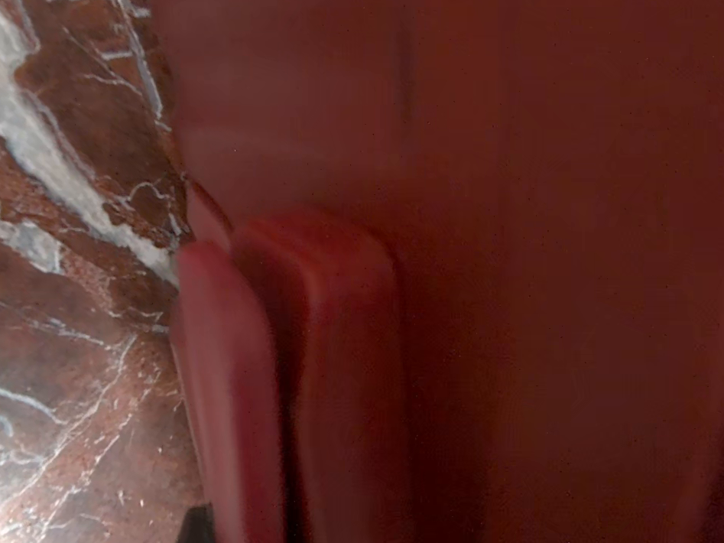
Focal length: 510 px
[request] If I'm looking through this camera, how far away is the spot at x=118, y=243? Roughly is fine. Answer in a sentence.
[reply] The spot at x=118, y=243 is at a depth of 12 centimeters.
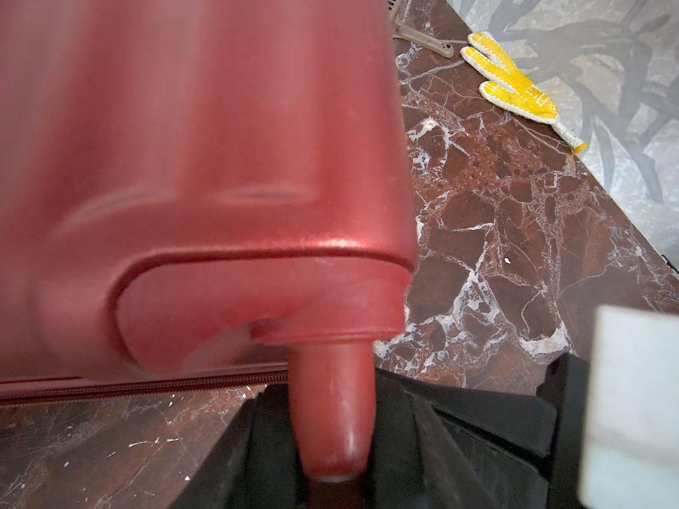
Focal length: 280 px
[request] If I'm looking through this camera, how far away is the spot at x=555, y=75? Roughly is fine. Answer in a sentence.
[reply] The spot at x=555, y=75 is at a depth of 46 centimeters.
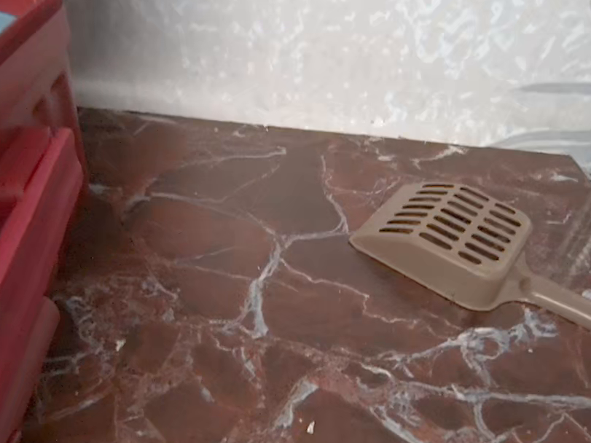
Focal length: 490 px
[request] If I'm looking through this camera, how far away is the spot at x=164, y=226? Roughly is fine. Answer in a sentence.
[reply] The spot at x=164, y=226 is at a depth of 31 centimeters.
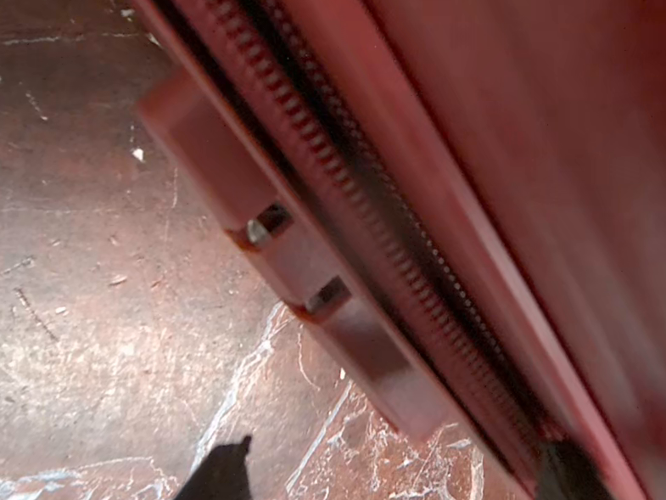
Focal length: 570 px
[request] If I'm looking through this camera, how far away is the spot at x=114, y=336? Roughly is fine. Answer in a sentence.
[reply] The spot at x=114, y=336 is at a depth of 19 centimeters.
